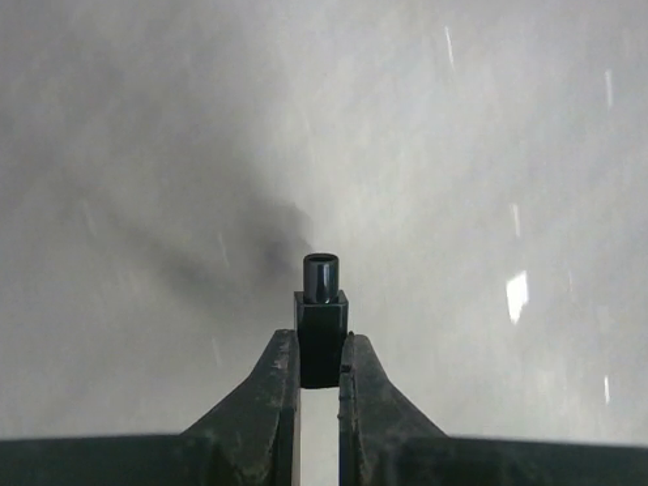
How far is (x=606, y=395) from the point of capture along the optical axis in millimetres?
208

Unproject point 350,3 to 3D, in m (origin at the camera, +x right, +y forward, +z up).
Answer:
(0.006, 0.136, 0.057)

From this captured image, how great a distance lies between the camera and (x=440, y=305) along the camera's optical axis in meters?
0.176

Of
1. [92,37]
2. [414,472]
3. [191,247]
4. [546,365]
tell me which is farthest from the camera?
[546,365]

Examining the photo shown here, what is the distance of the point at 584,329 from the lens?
0.632 feet

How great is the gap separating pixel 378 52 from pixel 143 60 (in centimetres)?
5.6

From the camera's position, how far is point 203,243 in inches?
5.95

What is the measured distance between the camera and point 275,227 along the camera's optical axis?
0.505ft

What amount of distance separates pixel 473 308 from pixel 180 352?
0.299 ft

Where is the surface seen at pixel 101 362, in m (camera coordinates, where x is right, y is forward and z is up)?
(-0.063, 0.158, -0.034)

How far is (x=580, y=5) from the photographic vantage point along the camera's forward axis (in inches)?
5.85

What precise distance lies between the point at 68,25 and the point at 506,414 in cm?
18.0

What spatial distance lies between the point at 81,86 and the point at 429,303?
0.112 metres

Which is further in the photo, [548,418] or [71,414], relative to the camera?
[548,418]

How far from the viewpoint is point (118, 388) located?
0.162 meters

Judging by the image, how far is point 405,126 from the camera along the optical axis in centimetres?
15.1

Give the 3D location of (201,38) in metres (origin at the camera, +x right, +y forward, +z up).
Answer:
(-0.028, 0.132, 0.047)

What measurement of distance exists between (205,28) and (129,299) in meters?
0.073

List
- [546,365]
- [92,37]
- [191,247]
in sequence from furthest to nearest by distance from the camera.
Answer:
1. [546,365]
2. [191,247]
3. [92,37]

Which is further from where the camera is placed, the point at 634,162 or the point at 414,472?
the point at 634,162

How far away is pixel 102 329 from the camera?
154 mm

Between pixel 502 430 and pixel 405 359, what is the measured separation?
0.055 m

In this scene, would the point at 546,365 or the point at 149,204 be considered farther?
the point at 546,365
